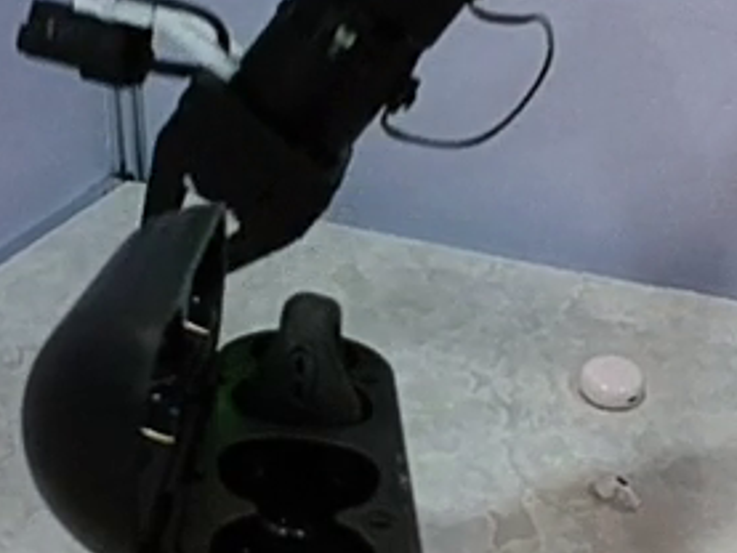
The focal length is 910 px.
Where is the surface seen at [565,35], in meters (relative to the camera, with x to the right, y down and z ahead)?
(0.182, -0.215, 0.792)

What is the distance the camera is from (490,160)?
0.876 metres

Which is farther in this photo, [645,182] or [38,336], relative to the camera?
[645,182]

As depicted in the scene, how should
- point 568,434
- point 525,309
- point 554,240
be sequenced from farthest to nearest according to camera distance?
point 554,240 > point 525,309 > point 568,434

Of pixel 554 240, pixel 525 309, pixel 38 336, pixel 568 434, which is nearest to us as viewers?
pixel 568 434

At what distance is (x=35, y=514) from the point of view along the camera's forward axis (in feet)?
1.740

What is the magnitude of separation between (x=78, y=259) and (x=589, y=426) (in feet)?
1.570

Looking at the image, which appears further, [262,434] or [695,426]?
[695,426]

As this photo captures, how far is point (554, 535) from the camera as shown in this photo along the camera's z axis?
53.7 centimetres

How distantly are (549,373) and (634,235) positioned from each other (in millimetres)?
241

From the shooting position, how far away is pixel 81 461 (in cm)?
7.1

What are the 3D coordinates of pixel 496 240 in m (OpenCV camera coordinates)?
(0.130, -0.035, 0.916)

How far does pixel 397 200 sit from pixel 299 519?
2.813ft

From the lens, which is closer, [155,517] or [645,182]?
[155,517]

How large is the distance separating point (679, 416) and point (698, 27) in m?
0.341

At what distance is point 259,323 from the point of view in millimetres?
733

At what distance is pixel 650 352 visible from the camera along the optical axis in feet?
2.317

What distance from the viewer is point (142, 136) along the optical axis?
1004mm

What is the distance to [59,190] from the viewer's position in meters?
0.922

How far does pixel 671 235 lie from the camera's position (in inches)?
33.26

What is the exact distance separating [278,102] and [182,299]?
0.243 meters

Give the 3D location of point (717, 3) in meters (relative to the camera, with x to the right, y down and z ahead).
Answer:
(0.309, -0.229, 0.729)

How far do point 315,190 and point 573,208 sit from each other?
0.587 metres
